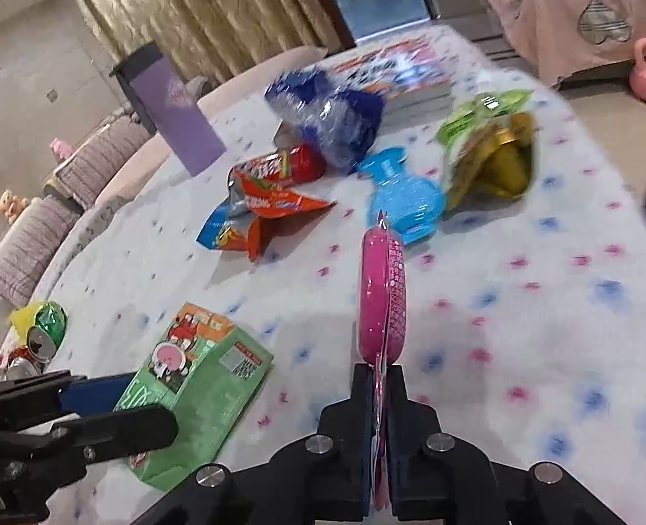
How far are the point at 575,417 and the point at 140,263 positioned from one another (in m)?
0.40

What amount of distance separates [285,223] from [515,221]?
0.521 feet

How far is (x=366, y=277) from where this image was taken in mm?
113

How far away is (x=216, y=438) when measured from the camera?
5.80 inches

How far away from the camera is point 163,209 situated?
17.24 inches

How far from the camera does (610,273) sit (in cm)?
10.8

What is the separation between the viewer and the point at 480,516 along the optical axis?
4.8 cm

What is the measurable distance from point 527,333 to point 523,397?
0.088 ft

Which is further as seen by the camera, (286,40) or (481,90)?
(286,40)

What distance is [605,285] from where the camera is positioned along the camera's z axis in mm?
107

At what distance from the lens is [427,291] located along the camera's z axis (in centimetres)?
15.9

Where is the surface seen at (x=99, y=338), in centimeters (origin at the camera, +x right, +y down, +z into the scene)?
(-23.6, 7.3, 30.7)

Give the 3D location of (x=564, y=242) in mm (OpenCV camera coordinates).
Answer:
(109, -11, 134)

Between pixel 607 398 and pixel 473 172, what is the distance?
117mm

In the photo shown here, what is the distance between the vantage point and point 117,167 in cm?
204.4

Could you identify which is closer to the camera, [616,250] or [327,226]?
[616,250]
